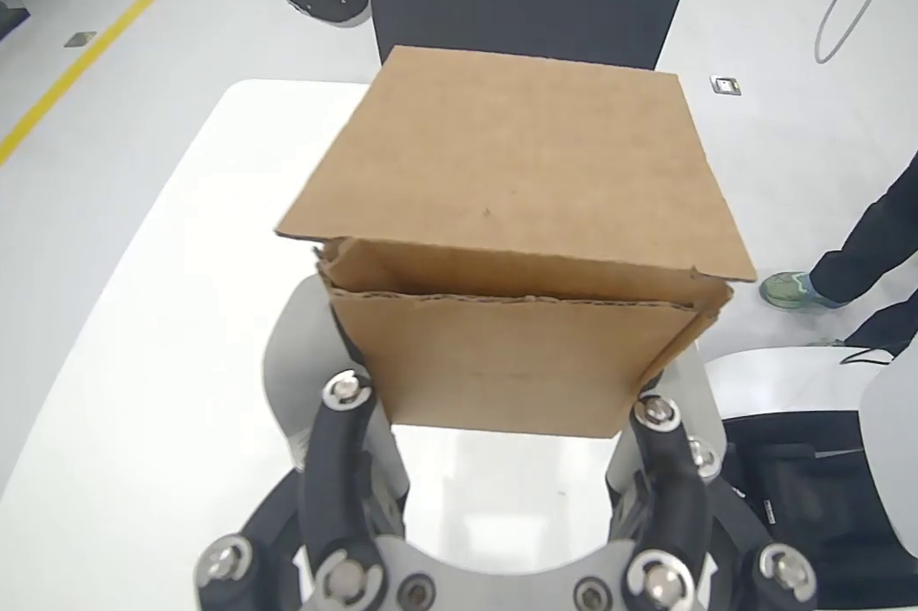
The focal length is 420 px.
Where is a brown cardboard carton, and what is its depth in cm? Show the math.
Position in the image: (527, 230)
Edge pixels: (280, 225), (749, 263)
Span in the image = √((749 - 280)² + (263 - 225)²) = 471 px
True span ≈ 8.2 cm
Distance from the camera = focal length · true span / span in the image = 420 · 8.2 / 471 = 7.3 cm
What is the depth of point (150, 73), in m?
1.613
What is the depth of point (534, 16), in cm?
95.4
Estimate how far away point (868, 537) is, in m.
0.624
